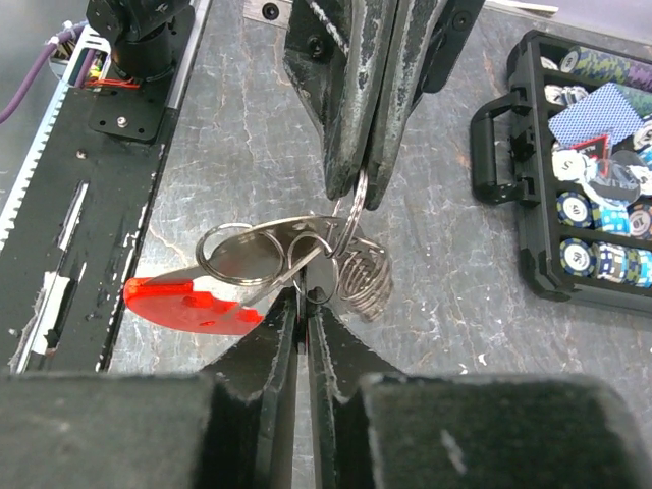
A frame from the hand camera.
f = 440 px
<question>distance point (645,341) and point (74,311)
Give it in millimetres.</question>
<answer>585</answer>
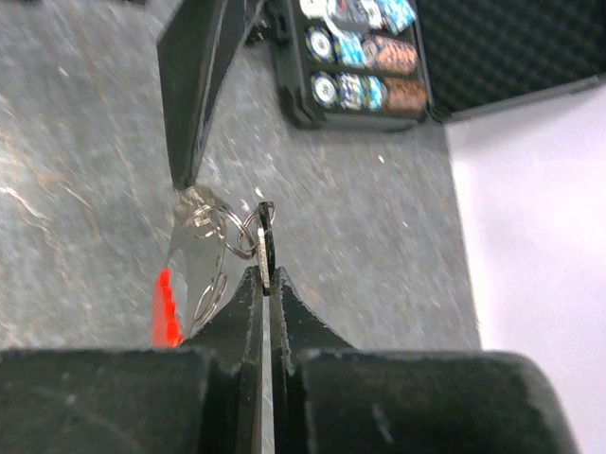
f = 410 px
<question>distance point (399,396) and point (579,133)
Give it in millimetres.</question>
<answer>634</answer>
